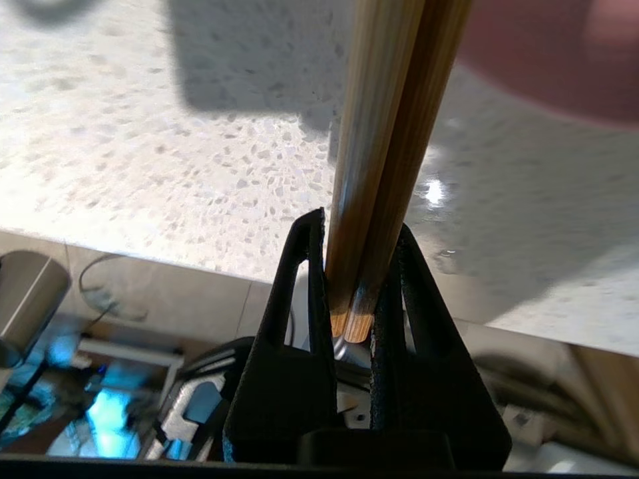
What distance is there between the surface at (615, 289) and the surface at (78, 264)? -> around 1233mm
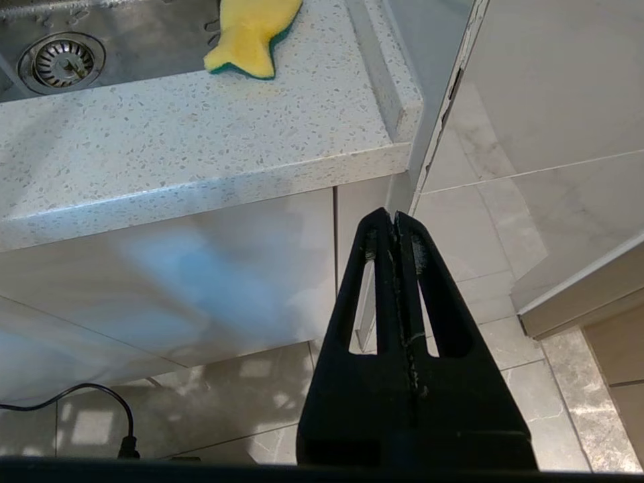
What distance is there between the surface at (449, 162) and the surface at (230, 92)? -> around 174mm
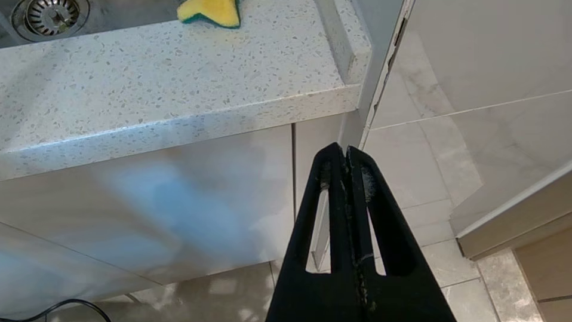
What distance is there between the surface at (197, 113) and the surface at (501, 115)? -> around 295mm
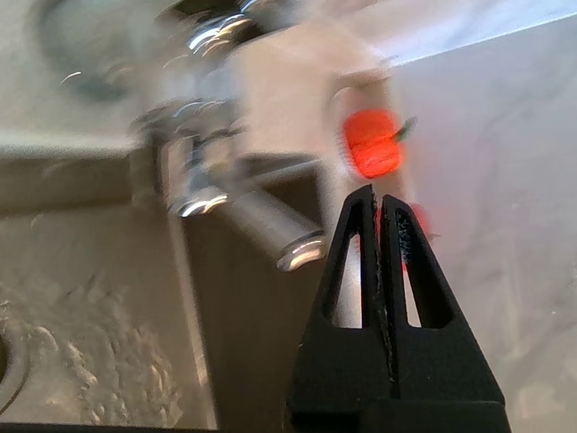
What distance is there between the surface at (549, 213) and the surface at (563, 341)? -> around 152mm
